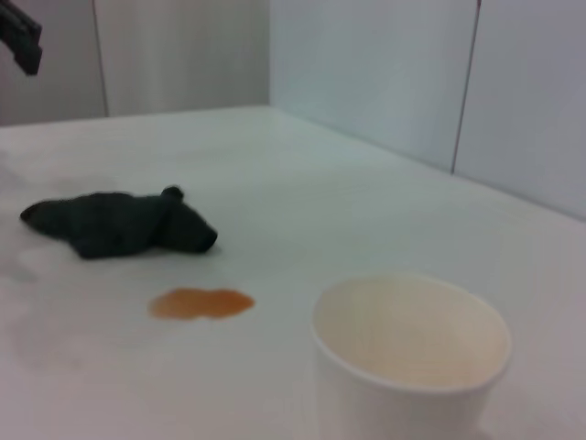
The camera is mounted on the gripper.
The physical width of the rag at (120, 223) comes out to 4.8cm.
